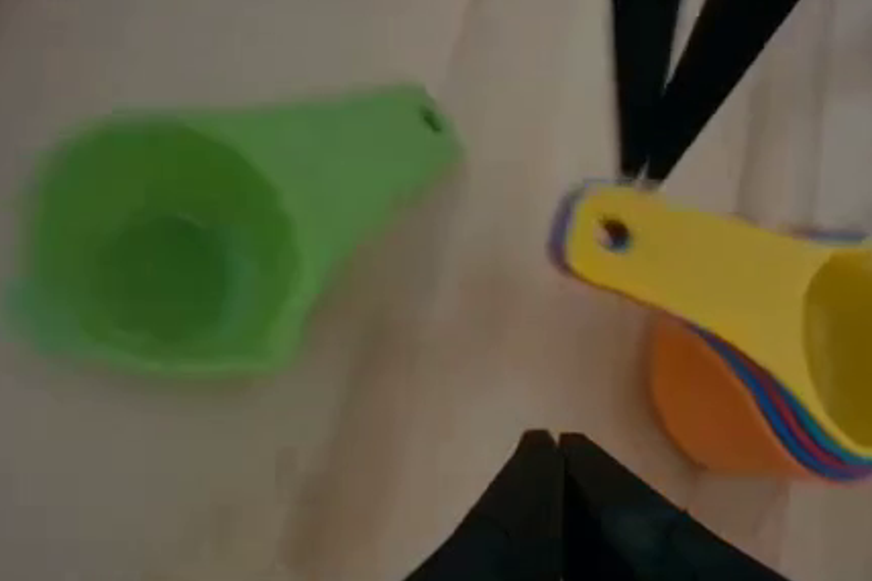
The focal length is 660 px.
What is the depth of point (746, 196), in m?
0.288
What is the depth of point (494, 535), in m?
0.069
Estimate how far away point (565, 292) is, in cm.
23.3
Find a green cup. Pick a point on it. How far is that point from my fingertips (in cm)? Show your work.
Where the fingertips would meet: pixel (569, 472), depth ≈ 11.0 cm
Green cup: pixel (202, 215), depth ≈ 17.6 cm
Ahead = object depth − fingertip depth = 17.6 − 11.0 = 6.6 cm
Right of the fingertips ≈ -9.2 cm
Down from the fingertips ≈ -5.7 cm
Straight-line distance = √(ahead² + right² + down²) = √(6.6² + (-9.2)² + (-5.7)²) = 12.7 cm
